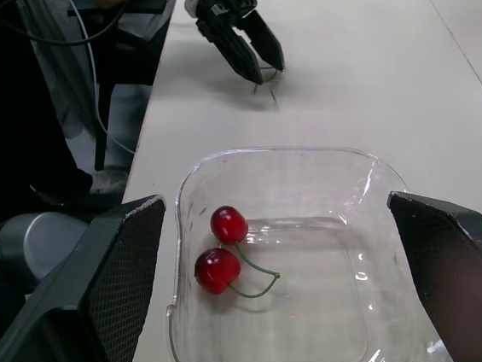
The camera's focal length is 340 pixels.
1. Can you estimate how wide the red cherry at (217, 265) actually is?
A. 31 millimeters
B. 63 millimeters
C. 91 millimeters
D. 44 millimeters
A. 31 millimeters
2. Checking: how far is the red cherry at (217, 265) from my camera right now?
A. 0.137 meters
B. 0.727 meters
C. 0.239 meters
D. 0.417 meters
C. 0.239 meters
